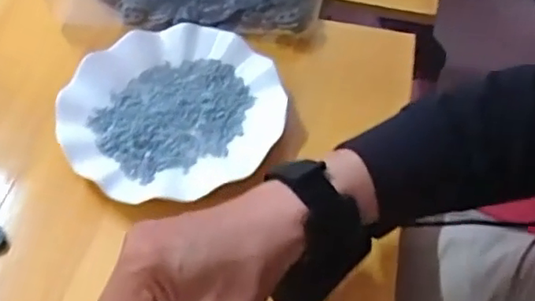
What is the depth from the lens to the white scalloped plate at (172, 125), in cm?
52.6
